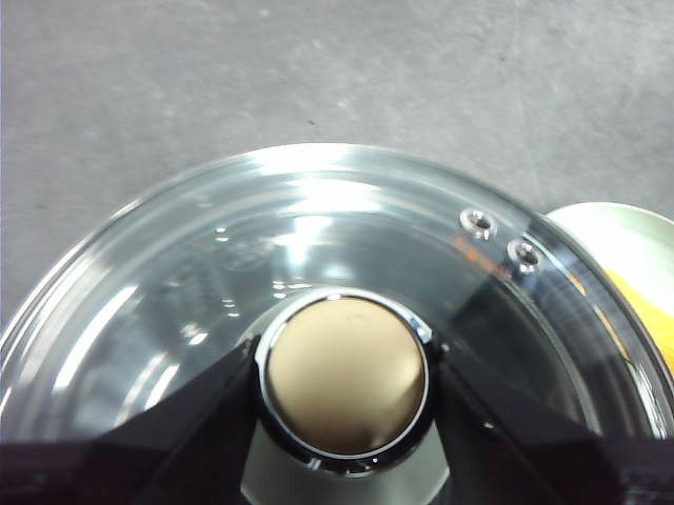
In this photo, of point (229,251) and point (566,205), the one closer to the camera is point (229,251).
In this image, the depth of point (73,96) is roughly 42.3 cm.
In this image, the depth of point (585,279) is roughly 18.6 cm.
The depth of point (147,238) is 19.1 cm.
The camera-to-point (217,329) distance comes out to 20.1 cm.
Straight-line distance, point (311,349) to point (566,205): 37.6 cm.
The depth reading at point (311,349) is 11.0 cm.
